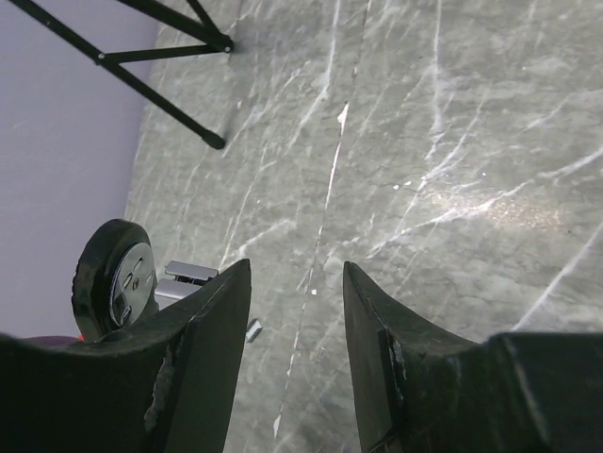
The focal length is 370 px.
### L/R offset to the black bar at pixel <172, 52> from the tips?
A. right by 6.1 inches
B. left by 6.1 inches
B. left by 6.1 inches

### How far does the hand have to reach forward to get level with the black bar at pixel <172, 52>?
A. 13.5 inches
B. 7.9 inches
A. 13.5 inches

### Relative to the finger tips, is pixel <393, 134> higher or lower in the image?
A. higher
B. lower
A. higher

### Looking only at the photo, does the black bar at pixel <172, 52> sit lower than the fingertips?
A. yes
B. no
B. no

